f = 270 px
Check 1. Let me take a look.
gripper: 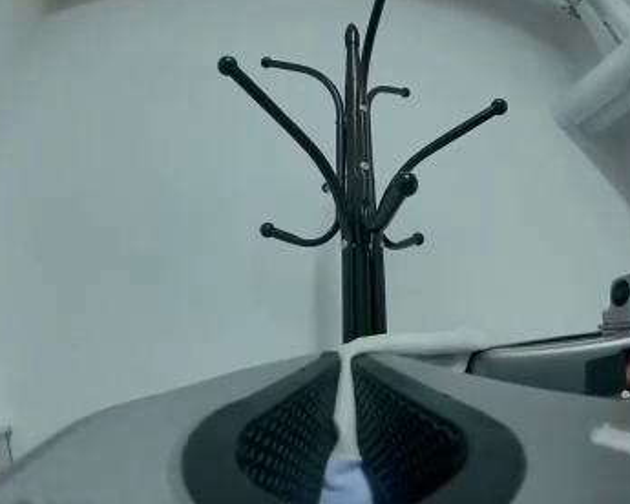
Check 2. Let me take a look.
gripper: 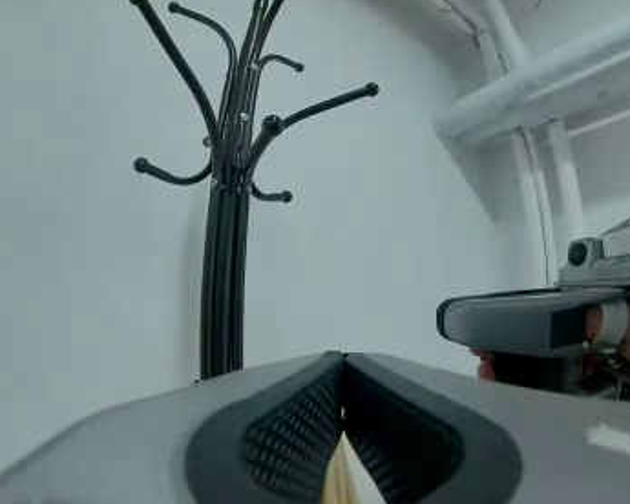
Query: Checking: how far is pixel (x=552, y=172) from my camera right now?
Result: ~1071 mm
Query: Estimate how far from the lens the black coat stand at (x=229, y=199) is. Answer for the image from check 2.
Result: ~330 mm
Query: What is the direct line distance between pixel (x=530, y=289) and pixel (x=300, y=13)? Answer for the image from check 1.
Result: ~1404 mm
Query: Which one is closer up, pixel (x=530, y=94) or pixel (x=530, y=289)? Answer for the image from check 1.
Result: pixel (x=530, y=289)
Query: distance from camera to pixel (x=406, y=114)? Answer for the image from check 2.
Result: ~1185 mm
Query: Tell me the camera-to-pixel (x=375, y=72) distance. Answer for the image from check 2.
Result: ~1119 mm
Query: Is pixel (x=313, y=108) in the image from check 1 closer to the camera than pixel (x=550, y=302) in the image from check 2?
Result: no
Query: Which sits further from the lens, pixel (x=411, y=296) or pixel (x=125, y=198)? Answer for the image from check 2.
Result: pixel (x=411, y=296)
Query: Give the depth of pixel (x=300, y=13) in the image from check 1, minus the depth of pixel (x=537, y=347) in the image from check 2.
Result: 807 mm
